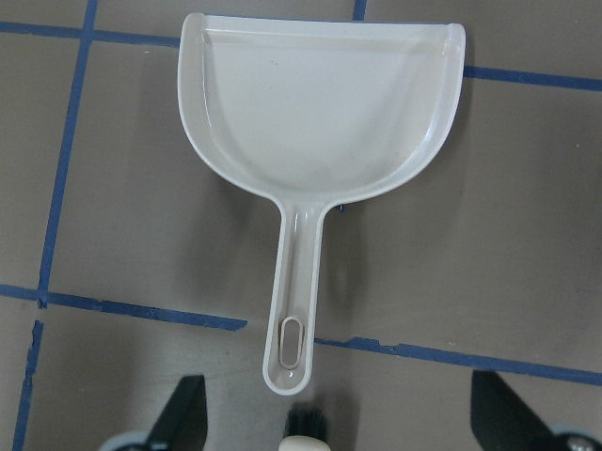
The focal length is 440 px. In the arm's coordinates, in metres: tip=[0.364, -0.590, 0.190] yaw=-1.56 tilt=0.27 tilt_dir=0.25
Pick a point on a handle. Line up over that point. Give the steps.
Handle: at (289, 342)
Where the gripper would land: (336, 332)
Gap right in the picture: about -0.031 m
Gap up in the picture: about 0.001 m
Picture right, in the arm's axes = (cos(yaw), sin(yaw)) = (cos(-1.56), sin(-1.56)) = (0.011, -1.000)
Picture up, in the arm's axes = (-sin(yaw), cos(yaw)) = (1.000, 0.011)
Move = gap right * picture right + gap up * picture up = -0.031 * (0.011, -1.000) + 0.001 * (1.000, 0.011) = (0.001, 0.031) m
Target = tip + move = (0.364, -0.590) + (0.001, 0.031) = (0.365, -0.559) m
Length of the move = sqrt(0.001^2 + 0.031^2) = 0.031 m
Lined up before the move (within 0.02 m)? 0.031 >= 0.02, so no
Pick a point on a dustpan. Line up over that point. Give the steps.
Dustpan: at (318, 116)
Where the gripper would land: (336, 332)
Gap right in the picture: about -0.009 m
Gap up in the picture: about 0.184 m
Picture right, in the arm's axes = (cos(yaw), sin(yaw)) = (cos(-1.56), sin(-1.56)) = (0.011, -1.000)
Picture up, in the arm's axes = (-sin(yaw), cos(yaw)) = (1.000, 0.011)
Move = gap right * picture right + gap up * picture up = -0.009 * (0.011, -1.000) + 0.184 * (1.000, 0.011) = (0.184, 0.011) m
Target = tip + move = (0.364, -0.590) + (0.184, 0.011) = (0.548, -0.579) m
Length of the move = sqrt(0.184^2 + 0.011^2) = 0.184 m
Lined up before the move (within 0.02 m)? 0.184 >= 0.02, so no
